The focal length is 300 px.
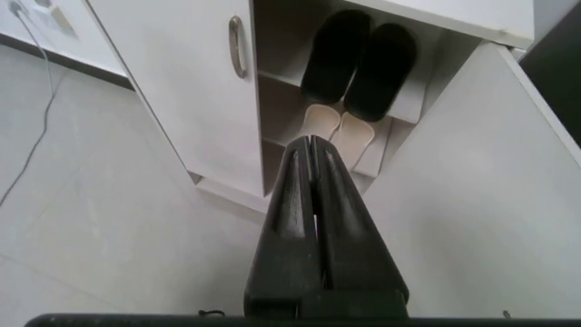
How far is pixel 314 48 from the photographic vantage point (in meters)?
0.541

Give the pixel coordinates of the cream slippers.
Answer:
[340, 132]

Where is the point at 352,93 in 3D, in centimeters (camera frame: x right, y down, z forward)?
(11.3, -12.1, 51.2)

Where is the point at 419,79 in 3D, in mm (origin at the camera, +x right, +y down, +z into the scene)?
(241, -151, 534)

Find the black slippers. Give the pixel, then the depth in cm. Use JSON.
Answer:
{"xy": [358, 59], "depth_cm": 52.9}

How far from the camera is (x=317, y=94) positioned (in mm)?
522

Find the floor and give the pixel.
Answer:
(110, 182)

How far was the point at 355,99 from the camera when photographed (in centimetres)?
51.2

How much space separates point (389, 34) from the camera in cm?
51.5

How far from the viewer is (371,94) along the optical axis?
1.655 feet

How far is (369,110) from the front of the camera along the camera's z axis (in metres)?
0.508

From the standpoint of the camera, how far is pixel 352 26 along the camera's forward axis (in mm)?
541

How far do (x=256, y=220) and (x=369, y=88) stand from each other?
1.923 ft

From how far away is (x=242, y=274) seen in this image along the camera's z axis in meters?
0.865

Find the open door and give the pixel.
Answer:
(472, 200)
